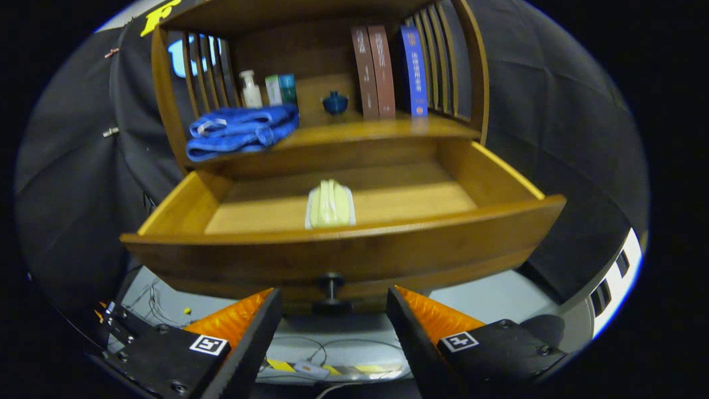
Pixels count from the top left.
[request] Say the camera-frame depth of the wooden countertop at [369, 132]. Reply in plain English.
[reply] Its depth is about 35.2 cm.
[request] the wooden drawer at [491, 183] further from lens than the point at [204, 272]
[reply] Yes
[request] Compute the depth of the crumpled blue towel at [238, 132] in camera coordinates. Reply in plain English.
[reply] Its depth is about 30.1 cm.
